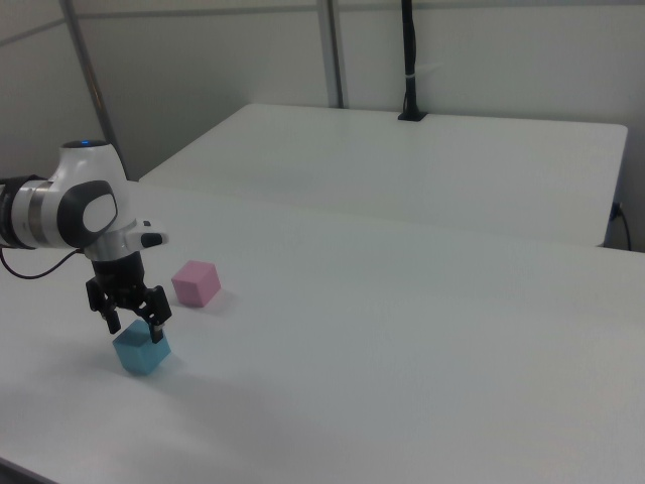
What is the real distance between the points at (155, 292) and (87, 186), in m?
0.219
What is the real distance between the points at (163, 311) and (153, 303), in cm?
3.4
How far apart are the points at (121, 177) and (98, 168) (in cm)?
4.8
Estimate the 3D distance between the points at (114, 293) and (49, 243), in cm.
19.1
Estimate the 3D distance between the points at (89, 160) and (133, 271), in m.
0.198
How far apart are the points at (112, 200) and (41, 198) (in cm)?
9.6
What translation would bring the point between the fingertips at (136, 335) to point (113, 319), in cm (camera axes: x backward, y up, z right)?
-0.5, 2.7, -4.2
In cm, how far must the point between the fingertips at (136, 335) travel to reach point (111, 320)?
5.1
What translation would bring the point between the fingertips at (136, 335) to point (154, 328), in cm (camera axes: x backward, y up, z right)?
3.9, 1.8, 4.2
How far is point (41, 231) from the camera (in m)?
0.826
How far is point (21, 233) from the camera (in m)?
0.837
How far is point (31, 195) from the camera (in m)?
0.829
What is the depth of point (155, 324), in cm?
101.5
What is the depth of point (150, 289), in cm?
99.3
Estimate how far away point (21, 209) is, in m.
0.826
